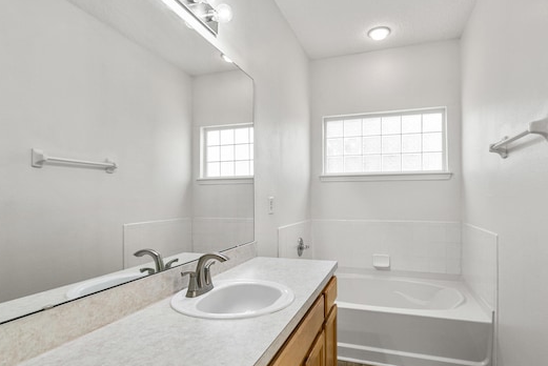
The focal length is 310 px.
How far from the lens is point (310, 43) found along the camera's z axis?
305 centimetres

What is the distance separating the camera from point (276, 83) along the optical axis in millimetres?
2435

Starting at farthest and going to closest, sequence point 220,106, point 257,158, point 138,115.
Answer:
1. point 257,158
2. point 220,106
3. point 138,115

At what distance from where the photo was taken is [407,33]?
2829 mm

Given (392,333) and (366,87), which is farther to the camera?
(366,87)

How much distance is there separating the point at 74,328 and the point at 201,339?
0.35m

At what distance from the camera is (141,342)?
2.72ft

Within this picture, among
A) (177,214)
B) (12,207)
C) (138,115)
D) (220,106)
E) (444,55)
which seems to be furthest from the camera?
(444,55)

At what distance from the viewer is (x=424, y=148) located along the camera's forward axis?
9.96ft

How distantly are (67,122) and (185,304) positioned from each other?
684 millimetres

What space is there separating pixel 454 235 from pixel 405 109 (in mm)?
1293

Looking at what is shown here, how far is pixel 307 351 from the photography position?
1.19 metres

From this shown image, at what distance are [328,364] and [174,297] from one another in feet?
3.01

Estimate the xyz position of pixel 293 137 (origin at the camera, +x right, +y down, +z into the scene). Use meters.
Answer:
(0.18, -0.40, 2.78)

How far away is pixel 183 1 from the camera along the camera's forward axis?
4.58ft

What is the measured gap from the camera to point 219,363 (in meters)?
0.71

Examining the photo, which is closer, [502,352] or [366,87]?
[502,352]

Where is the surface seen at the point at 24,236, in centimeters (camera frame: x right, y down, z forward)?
(-62, 13, 79)

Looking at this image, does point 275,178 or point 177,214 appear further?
point 275,178

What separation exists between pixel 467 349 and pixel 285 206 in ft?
5.33

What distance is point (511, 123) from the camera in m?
1.69

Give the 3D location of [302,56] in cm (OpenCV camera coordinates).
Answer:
(29, -126, 315)

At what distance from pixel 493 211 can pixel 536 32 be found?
42.1 inches
